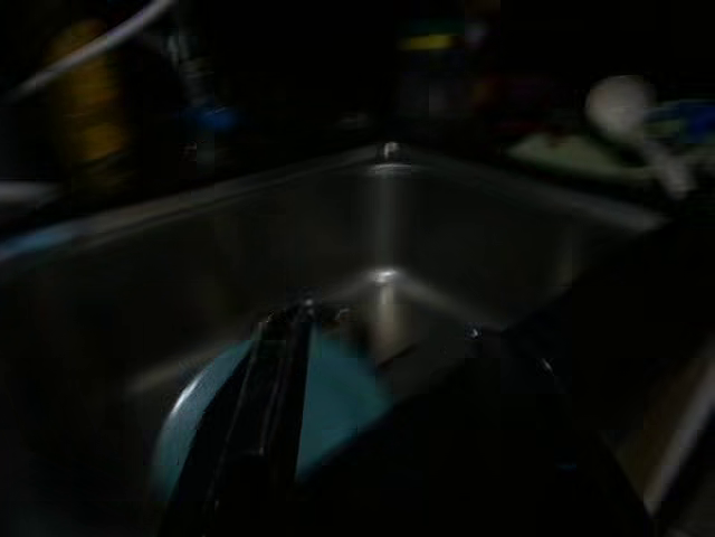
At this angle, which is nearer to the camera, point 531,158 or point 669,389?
point 669,389

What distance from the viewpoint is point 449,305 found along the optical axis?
622 mm

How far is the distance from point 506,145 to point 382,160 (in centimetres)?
16.6

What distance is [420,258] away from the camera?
64.6 centimetres

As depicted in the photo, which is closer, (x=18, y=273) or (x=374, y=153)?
(x=18, y=273)

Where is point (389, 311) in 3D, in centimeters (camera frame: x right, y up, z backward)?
(3.7, -6.7, -63.9)

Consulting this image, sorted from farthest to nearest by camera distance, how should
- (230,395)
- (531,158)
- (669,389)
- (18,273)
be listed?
(531,158), (18,273), (669,389), (230,395)

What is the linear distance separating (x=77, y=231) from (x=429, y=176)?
1.348 ft

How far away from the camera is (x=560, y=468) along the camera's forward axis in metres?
0.073

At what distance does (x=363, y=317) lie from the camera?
0.630m

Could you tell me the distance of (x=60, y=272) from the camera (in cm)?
41.8

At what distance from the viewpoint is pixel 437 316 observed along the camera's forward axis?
24.40 inches

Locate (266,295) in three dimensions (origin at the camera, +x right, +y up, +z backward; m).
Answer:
(-0.124, -0.041, -0.583)

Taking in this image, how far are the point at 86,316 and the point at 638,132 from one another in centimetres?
65.7

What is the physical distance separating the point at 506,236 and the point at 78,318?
18.31 inches

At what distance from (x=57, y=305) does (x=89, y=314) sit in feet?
0.111

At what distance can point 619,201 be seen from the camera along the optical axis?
45.3 cm

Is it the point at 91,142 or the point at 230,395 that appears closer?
the point at 230,395

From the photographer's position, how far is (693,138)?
525mm

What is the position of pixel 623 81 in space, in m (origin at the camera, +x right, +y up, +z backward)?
(0.350, 0.245, -0.605)

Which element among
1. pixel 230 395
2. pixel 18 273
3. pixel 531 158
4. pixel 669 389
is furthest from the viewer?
pixel 531 158

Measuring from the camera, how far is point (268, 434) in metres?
0.070

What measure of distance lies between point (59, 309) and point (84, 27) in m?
0.278
